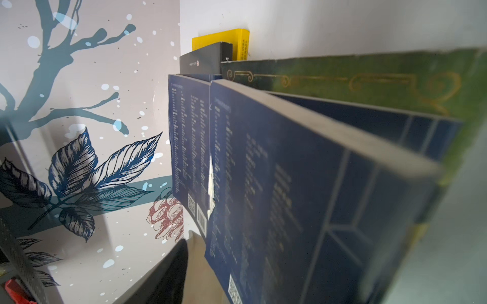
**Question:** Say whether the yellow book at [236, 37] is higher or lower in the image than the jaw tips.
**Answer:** higher

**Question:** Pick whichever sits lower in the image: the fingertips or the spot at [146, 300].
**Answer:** the spot at [146, 300]

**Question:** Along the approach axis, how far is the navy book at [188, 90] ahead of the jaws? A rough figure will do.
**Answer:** 5in

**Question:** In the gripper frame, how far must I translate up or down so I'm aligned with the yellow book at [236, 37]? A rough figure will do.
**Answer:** up: 4in

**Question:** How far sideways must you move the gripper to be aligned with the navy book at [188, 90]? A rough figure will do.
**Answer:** left: 2in

